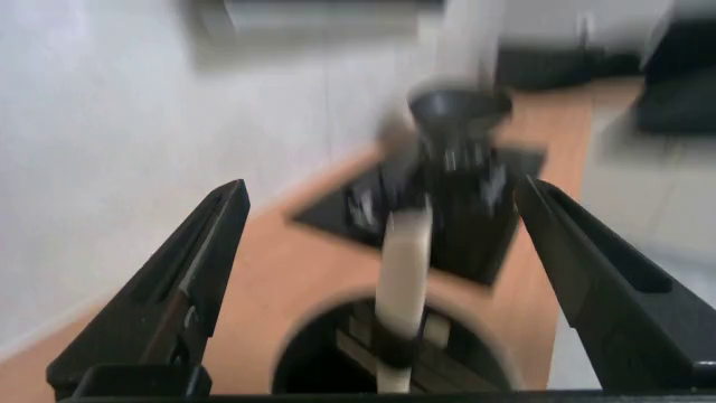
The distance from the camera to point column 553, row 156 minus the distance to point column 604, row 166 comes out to -66.3 centimeters.
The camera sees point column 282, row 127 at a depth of 84.4 centimeters.
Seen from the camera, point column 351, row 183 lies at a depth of 93.3 centimeters.
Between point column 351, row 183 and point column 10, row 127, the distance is 64.9 centimeters.
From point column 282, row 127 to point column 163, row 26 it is 33.6 centimeters.
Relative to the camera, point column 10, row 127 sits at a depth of 42.0 centimeters.
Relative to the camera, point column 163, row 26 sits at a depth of 54.3 centimeters.
